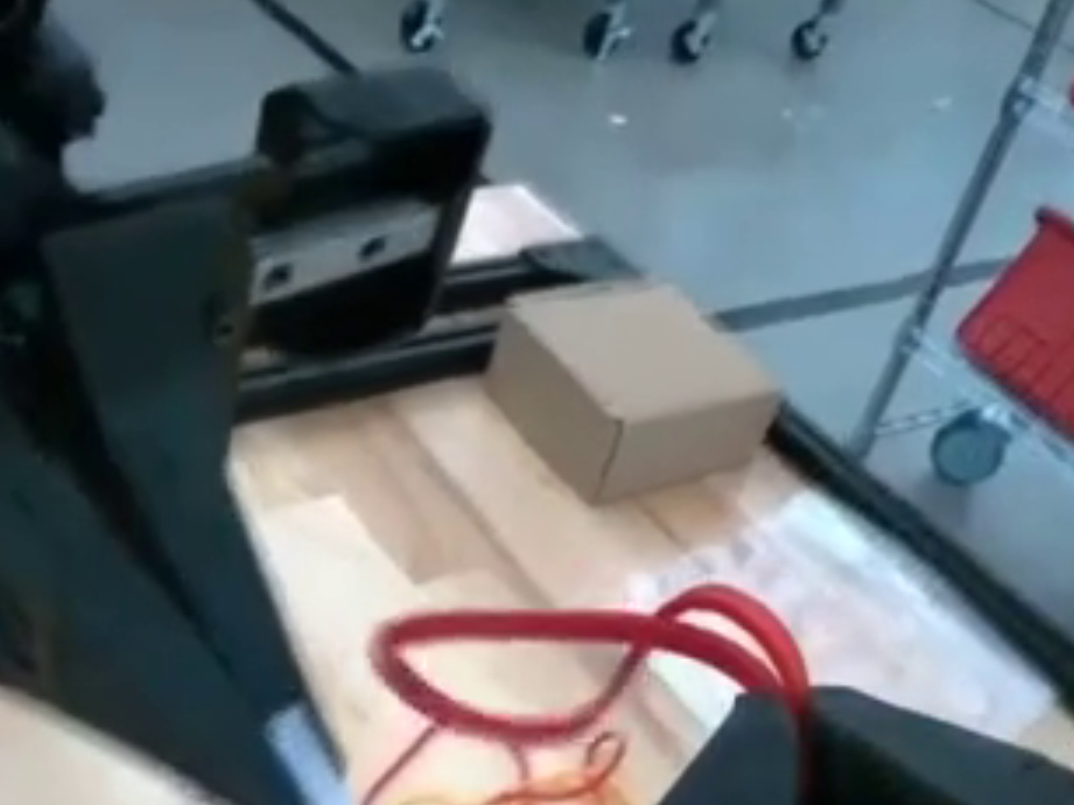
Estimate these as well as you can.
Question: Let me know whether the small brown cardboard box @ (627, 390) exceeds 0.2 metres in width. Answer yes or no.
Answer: no

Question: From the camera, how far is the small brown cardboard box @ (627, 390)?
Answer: 0.540 metres

